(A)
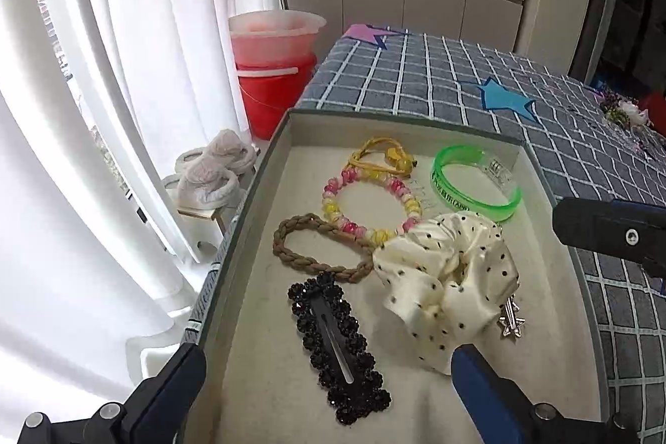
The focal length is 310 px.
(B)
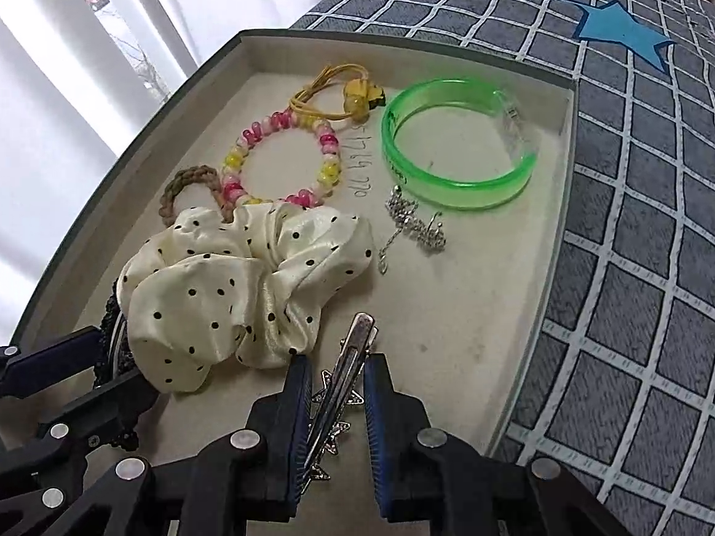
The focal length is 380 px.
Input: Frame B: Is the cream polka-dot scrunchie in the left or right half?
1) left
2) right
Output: 1
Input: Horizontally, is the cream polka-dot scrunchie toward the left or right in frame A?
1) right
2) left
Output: 1
